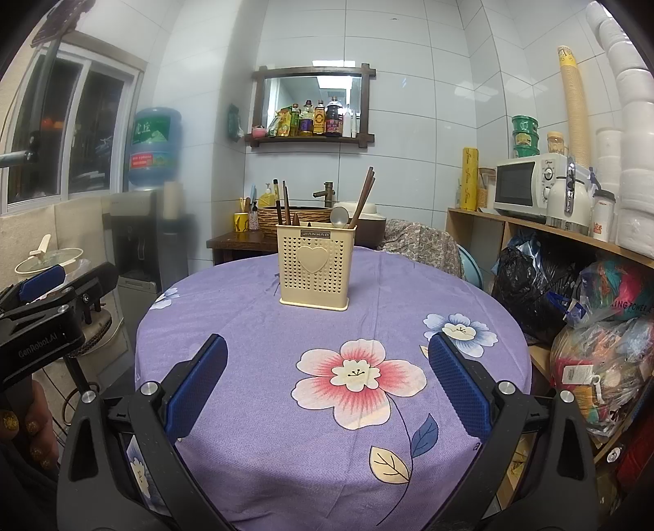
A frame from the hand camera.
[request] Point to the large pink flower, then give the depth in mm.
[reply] 359,374, 293mm
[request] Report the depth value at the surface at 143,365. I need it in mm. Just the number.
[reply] 251
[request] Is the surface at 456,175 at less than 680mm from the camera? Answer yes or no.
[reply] No
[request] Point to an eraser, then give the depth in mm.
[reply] Not visible
